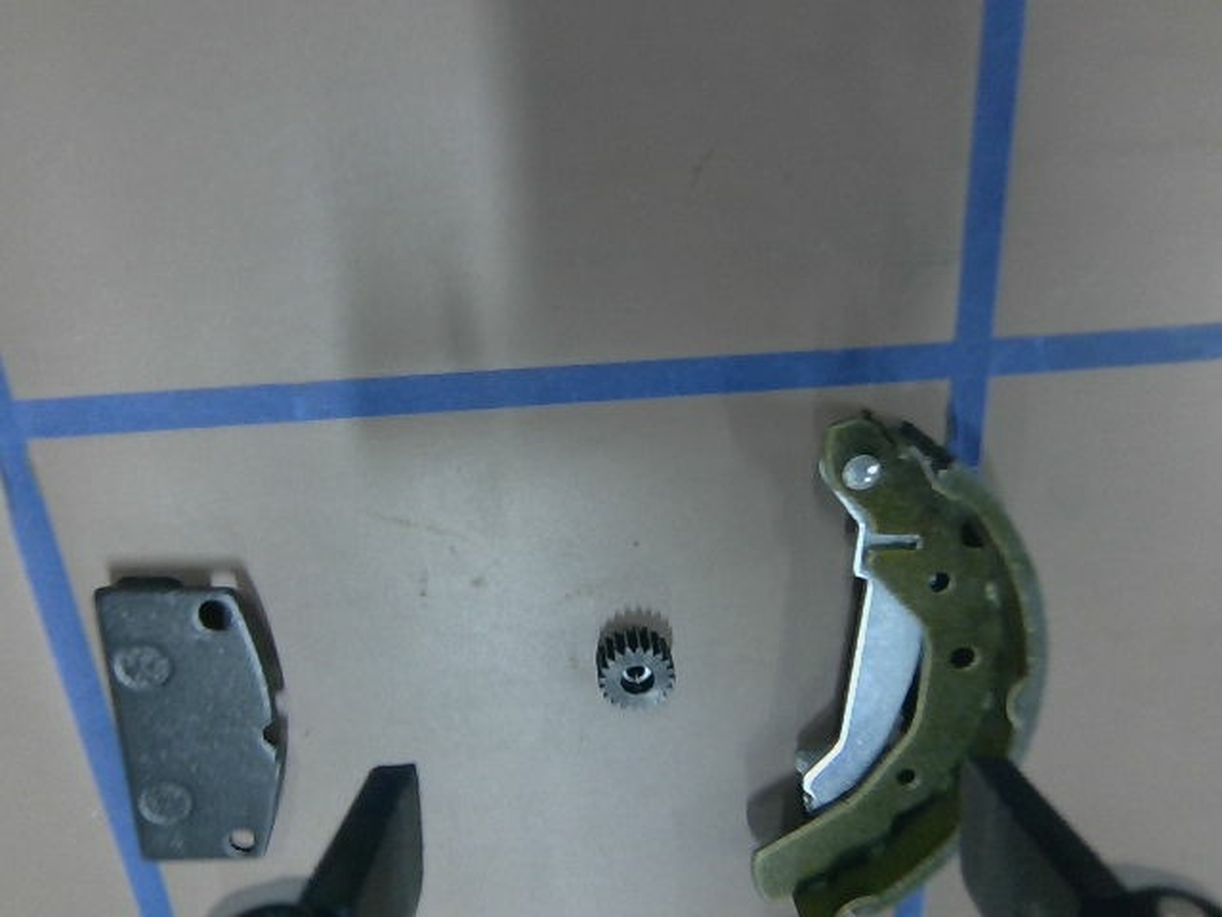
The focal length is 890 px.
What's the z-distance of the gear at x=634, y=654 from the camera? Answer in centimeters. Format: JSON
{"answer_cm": 24.2}

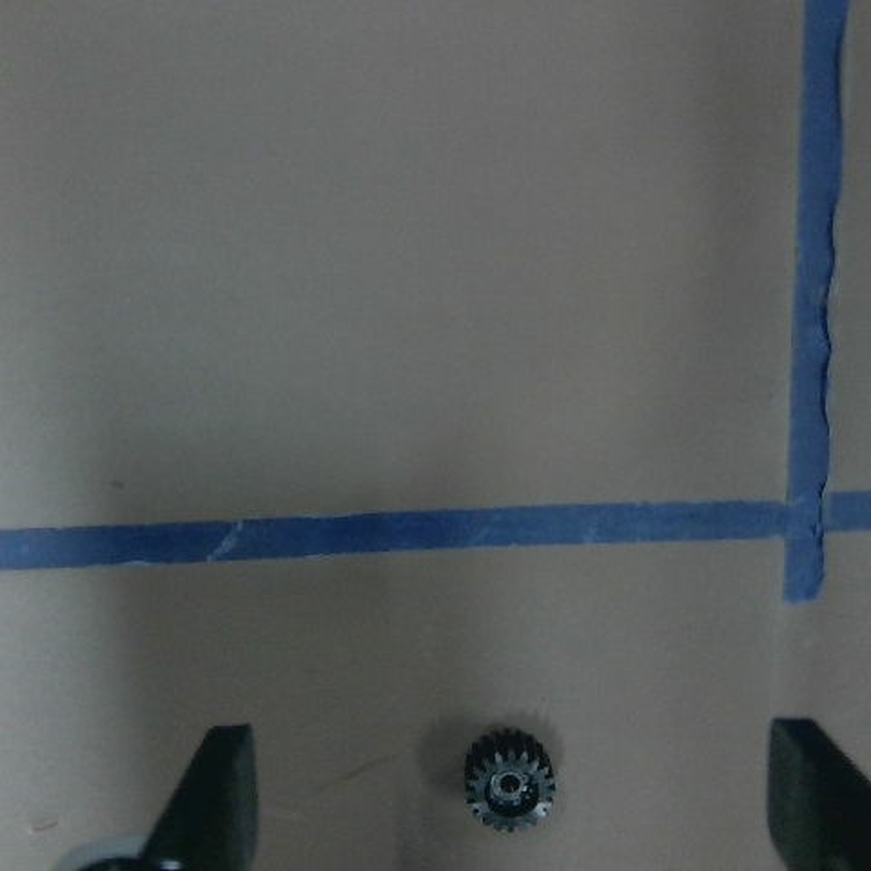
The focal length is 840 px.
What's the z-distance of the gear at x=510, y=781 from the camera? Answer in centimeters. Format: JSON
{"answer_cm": 21.0}

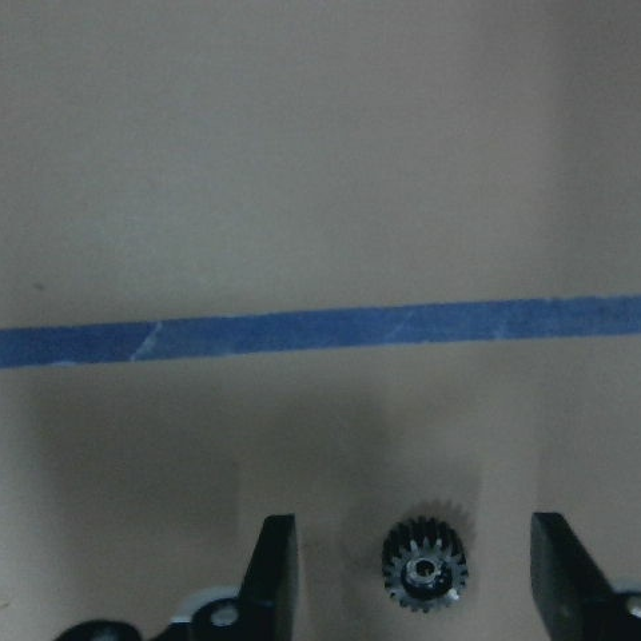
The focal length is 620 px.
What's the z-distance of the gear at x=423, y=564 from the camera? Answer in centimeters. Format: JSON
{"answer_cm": 16.5}

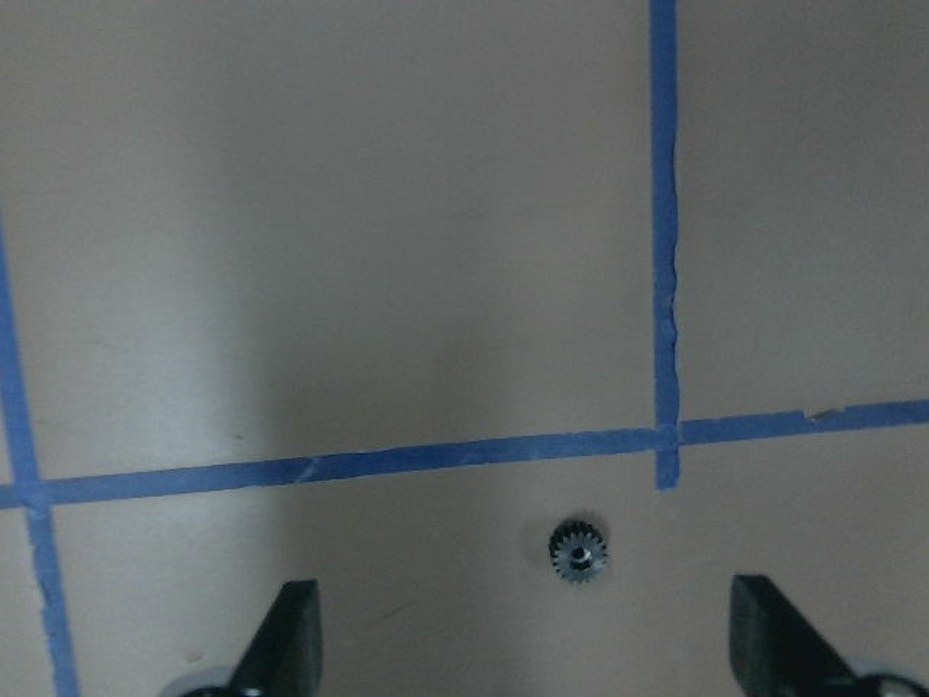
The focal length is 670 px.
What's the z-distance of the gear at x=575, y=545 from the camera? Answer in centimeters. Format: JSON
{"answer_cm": 26.3}

